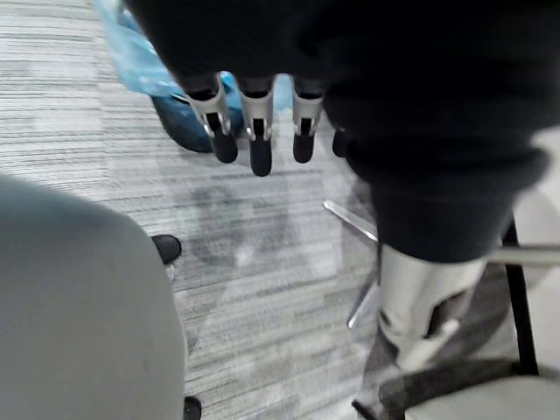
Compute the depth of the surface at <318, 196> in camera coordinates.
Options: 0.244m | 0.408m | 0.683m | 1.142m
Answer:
0.683m
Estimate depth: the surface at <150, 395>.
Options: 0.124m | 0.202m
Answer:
0.124m
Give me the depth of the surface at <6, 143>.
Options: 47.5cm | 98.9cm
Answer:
47.5cm
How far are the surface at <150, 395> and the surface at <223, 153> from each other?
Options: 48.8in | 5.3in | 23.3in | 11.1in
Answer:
5.3in
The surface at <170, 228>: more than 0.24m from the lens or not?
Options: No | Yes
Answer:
Yes
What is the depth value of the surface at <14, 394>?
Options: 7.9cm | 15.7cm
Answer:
7.9cm
